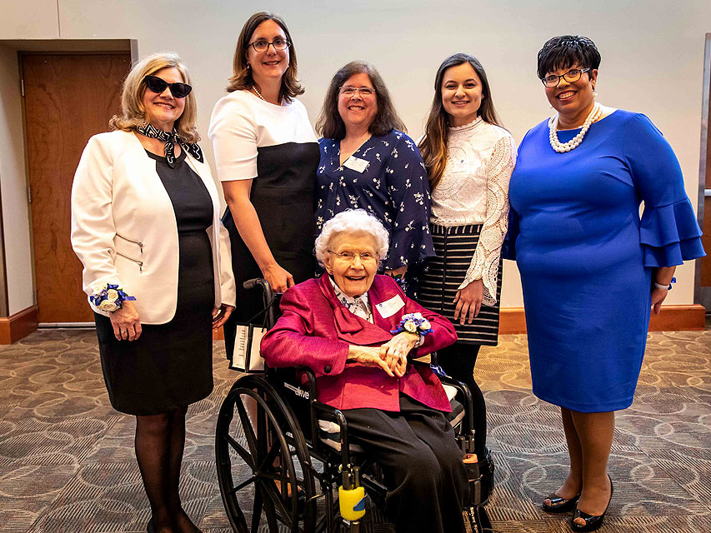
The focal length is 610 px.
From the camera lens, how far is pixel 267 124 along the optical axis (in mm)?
2210

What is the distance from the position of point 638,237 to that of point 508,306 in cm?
294

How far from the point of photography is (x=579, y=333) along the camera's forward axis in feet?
6.83

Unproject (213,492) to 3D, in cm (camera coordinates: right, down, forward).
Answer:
(-57, 92, 246)

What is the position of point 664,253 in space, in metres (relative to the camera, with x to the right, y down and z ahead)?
(1.04, -0.04, 2.04)

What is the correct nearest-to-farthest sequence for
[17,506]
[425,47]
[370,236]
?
[370,236] → [17,506] → [425,47]

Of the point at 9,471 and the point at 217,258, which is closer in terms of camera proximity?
the point at 217,258

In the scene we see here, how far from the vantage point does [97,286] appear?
1770mm

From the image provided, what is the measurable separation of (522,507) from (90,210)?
187cm

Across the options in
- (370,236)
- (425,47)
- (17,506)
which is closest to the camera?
(370,236)

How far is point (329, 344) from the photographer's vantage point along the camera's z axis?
1794 millimetres

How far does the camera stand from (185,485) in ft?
8.25

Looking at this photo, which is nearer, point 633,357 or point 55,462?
point 633,357

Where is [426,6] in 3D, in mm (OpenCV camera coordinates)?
(536, -1971, 4591)

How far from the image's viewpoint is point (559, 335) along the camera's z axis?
213 cm

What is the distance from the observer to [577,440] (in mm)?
2316

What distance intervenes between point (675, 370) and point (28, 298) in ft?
16.4

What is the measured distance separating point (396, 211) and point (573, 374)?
0.85 m

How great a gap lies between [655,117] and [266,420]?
4269 millimetres

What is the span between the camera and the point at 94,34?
14.9ft

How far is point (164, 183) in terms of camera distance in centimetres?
193

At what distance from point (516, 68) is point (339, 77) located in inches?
112
